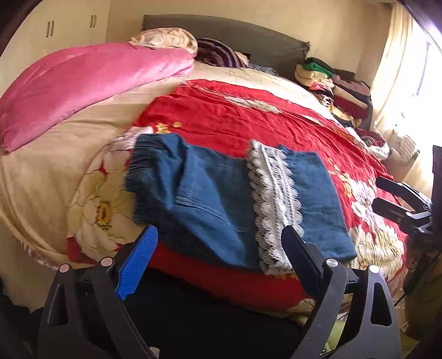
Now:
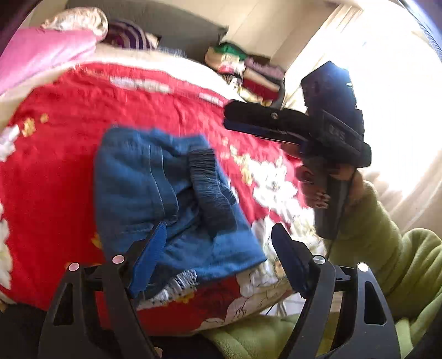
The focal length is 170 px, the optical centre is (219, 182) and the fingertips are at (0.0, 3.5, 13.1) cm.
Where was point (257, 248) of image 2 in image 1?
[351, 246]
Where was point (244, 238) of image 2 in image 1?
[343, 237]
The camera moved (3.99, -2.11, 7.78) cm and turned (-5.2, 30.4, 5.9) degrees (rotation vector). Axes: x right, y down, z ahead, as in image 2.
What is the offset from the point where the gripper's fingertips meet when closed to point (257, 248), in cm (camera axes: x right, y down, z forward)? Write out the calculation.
Same point in image 1: (351, 246)
Lens distortion: too large to triangulate
Depth ≈ 20.2 cm
Right of the camera ≈ 4.9 cm
Down from the camera ≈ 8.5 cm
Offset = (right, down, depth) − fingertips = (4.9, 8.5, 20.2) − (0.0, 3.5, 13.1) = (4.9, 5.0, 7.1) cm
If I closed now, would that point be between the fingertips? no
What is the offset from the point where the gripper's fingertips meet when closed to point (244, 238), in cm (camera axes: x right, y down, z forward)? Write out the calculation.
Same point in image 1: (343, 237)
Lens distortion: too large to triangulate
Depth ≈ 20.9 cm
Right of the camera ≈ 3.2 cm
Down from the camera ≈ 7.2 cm
Offset = (right, down, depth) − fingertips = (3.2, 7.2, 20.9) − (0.0, 3.5, 13.1) = (3.2, 3.7, 7.8) cm
If I closed now, would that point be between the fingertips? no
